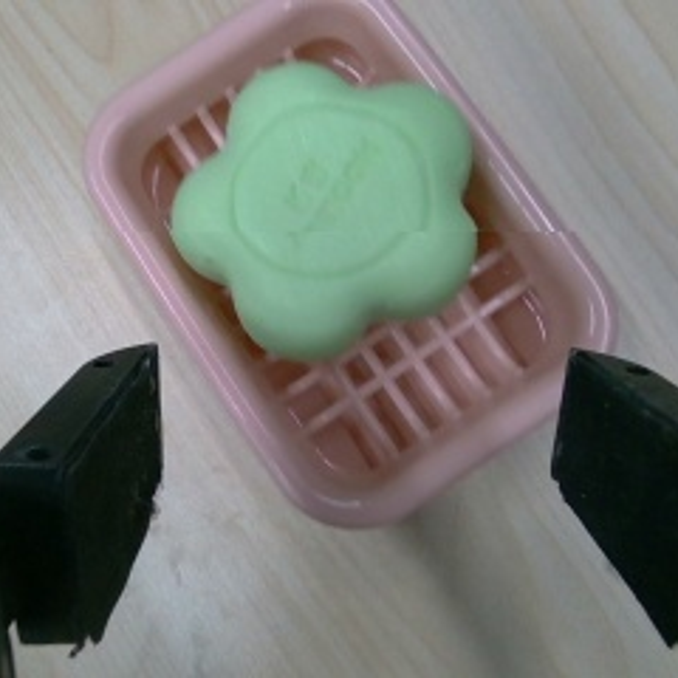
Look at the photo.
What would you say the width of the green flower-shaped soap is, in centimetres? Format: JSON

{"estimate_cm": 5.6}

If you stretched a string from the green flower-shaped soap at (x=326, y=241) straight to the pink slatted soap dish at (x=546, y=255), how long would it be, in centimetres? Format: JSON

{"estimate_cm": 5.5}

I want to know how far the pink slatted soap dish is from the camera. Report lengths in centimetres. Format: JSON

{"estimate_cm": 14.0}

